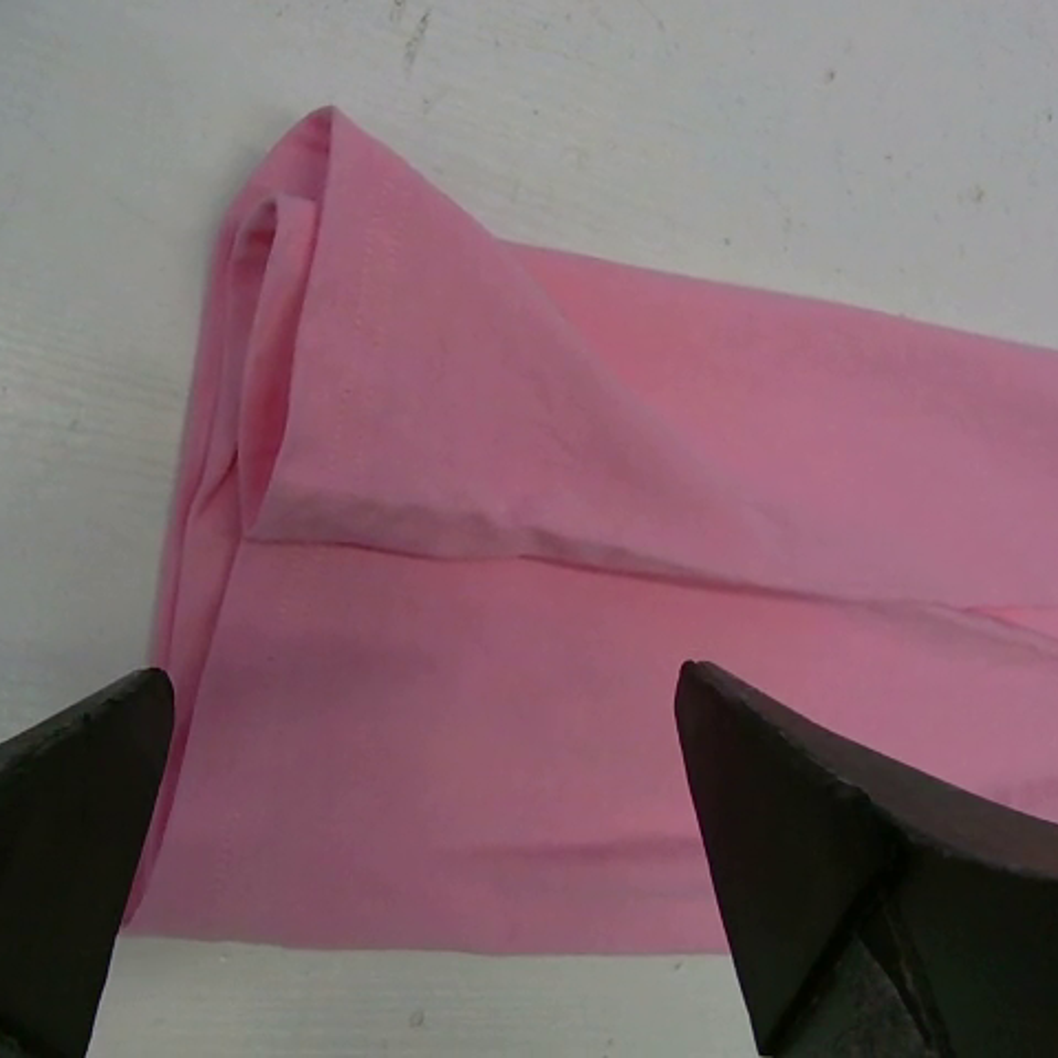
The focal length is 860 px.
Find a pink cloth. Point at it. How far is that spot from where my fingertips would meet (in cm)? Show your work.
Where the fingertips would meet: pixel (425, 678), depth ≈ 14.8 cm
Pink cloth: pixel (499, 479), depth ≈ 21.7 cm
Forward = object depth - fingertip depth = 21.7 - 14.8 = 6.9 cm
Right of the fingertips ≈ 1.5 cm
Down from the fingertips ≈ -3.9 cm
Straight-line distance = sqrt(forward^2 + right^2 + down^2) = sqrt(6.9^2 + 1.5^2 + (-3.9)^2) = 8.1 cm
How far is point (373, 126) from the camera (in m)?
0.228
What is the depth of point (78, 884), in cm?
11.0
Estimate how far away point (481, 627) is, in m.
0.241
